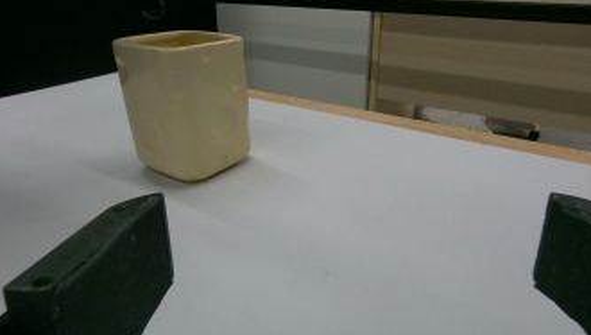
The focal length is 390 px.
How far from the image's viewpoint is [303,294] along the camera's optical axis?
212 millimetres

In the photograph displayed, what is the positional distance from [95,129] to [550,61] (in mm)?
1302

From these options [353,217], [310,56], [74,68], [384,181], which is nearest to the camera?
[353,217]

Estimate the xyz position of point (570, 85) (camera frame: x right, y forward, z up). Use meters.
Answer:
(0.871, 1.184, 0.261)

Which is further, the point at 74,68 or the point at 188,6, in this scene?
the point at 188,6

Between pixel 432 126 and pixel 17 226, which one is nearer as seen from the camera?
pixel 17 226

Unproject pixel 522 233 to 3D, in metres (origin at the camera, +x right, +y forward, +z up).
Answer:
(0.156, 0.256, -0.046)

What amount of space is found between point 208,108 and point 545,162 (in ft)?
1.009

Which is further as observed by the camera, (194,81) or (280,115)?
(280,115)

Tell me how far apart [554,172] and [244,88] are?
11.11 inches

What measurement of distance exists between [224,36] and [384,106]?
1.388 meters

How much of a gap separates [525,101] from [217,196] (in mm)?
1310

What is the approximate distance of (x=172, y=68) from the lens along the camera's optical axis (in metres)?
0.282

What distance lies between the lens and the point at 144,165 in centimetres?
36.5

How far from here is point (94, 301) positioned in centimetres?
6.6

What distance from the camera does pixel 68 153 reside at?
0.394 meters

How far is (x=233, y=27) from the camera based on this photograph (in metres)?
1.866

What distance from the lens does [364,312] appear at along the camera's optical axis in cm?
19.9

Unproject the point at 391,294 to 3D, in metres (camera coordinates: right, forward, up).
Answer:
(0.053, 0.210, -0.070)

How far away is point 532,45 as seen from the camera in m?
1.203

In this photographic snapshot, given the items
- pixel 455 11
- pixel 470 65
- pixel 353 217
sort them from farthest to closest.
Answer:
pixel 470 65 > pixel 455 11 > pixel 353 217

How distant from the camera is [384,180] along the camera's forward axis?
329 mm

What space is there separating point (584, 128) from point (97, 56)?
1512 millimetres
